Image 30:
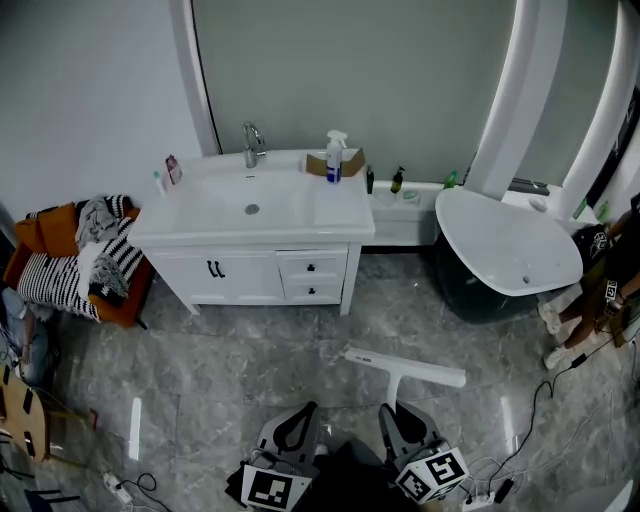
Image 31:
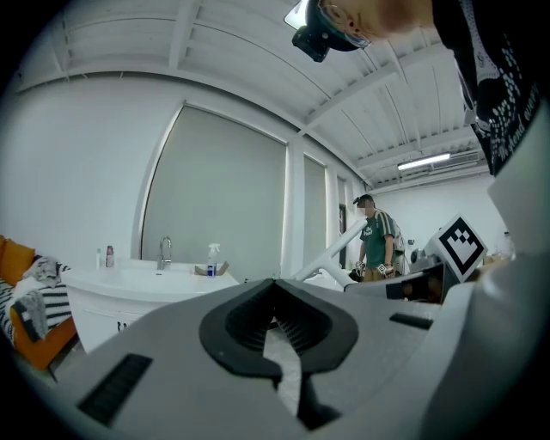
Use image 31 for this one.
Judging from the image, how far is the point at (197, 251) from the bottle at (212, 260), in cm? Estimated: 40.9 cm.
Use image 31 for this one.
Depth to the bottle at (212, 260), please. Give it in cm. Roughly 83.8 cm from the viewpoint.
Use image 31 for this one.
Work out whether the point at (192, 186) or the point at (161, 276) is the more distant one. The point at (192, 186), it's more distant.
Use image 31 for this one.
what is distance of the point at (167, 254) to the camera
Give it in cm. Depth: 93.3 cm.
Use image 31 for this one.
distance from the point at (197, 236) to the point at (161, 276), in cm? My estimate is 52.3 cm.
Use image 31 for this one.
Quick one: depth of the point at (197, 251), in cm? Looks like 111.1 cm.
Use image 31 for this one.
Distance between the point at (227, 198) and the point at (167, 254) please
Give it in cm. Best guess: 79.8 cm.
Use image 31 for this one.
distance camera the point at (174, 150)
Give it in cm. Close to 102.7 cm.
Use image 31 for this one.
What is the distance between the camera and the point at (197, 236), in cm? Its depth is about 112.6 cm.
